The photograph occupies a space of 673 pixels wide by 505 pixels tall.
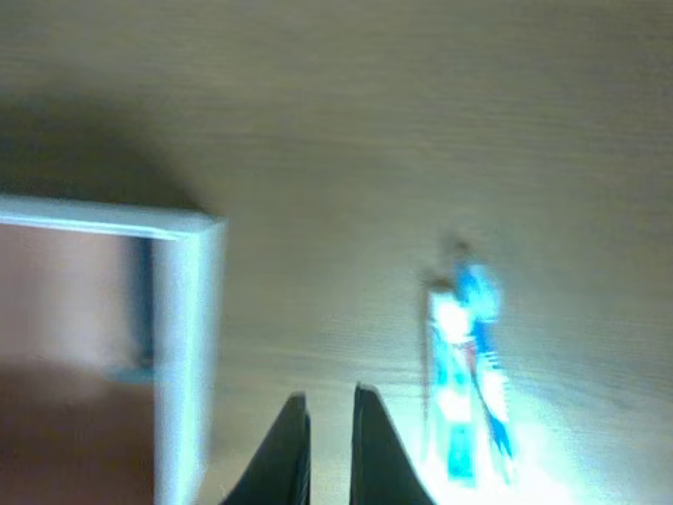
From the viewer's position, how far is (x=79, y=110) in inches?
11.32

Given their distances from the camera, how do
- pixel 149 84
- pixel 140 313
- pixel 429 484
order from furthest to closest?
pixel 429 484
pixel 140 313
pixel 149 84

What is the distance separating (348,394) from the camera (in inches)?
13.02

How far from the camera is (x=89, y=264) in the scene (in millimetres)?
303

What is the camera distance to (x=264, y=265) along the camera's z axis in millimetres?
312

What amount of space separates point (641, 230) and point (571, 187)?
0.197 ft

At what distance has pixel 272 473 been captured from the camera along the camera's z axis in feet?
0.205

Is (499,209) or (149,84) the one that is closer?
(149,84)

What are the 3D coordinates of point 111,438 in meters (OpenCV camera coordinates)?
(-0.165, 0.136, 0.324)

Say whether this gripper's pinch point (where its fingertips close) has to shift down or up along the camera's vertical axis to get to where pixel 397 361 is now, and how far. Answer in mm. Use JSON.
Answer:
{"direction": "down", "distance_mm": 43}

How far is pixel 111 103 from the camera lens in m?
0.288

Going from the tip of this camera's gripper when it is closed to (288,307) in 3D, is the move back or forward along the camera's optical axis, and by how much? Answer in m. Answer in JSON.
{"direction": "forward", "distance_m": 0.223}

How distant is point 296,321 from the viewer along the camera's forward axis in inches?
12.58

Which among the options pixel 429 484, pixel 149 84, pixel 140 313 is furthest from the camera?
pixel 429 484

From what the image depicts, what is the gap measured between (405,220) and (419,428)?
154 mm

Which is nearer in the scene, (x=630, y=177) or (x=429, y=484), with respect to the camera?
(x=630, y=177)

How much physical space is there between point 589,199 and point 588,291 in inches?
2.53

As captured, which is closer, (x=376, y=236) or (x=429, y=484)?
(x=376, y=236)

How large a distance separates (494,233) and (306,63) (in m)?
0.170

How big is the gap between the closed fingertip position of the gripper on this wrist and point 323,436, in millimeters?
261

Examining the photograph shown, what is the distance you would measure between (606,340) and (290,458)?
1.106 feet

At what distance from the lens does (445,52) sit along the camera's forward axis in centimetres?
29.7

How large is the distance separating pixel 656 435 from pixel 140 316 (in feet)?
1.280

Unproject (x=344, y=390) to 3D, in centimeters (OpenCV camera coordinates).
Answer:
(0.5, 10.0, 33.0)

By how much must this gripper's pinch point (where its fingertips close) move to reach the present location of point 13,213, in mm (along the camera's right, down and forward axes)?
(-156, -54, 122)

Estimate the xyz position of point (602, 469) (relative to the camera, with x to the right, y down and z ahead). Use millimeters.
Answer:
(201, 165, 353)

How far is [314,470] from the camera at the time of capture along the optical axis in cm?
33.9
